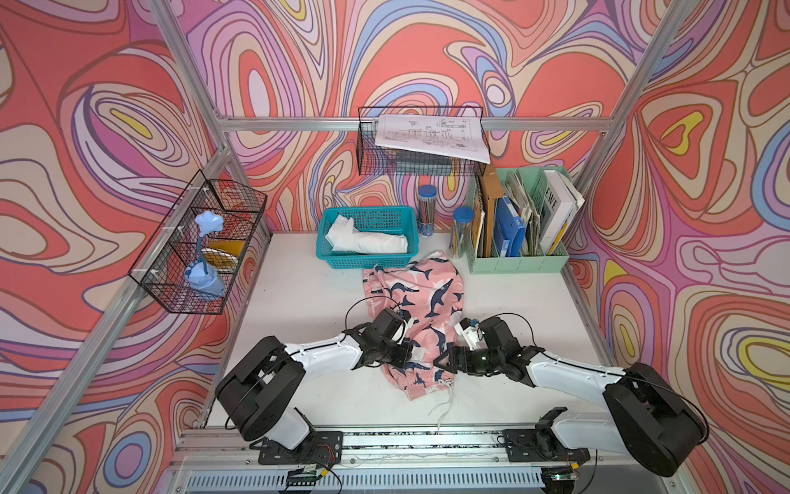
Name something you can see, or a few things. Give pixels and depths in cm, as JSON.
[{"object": "stack of worn papers", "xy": [533, 243], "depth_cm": 101.9}, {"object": "black wire side basket", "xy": [202, 252], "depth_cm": 71.5}, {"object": "blue binder folder", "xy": [510, 227], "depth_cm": 97.0}, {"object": "blue lid straw tube", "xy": [463, 218], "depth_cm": 98.0}, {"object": "teal plastic basket", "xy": [349, 236], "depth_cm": 112.1}, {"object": "white folded cloth", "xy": [342, 236], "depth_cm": 111.7}]
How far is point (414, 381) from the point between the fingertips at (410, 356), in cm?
8.0
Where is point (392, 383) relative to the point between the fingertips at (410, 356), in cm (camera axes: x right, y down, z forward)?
-5.1, 6.2, -4.0
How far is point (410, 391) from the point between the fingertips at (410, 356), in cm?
9.4
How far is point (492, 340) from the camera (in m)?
0.72
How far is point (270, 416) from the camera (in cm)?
44.0
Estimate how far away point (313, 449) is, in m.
0.74
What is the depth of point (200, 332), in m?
0.85
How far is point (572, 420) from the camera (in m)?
0.60
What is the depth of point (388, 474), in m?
0.71
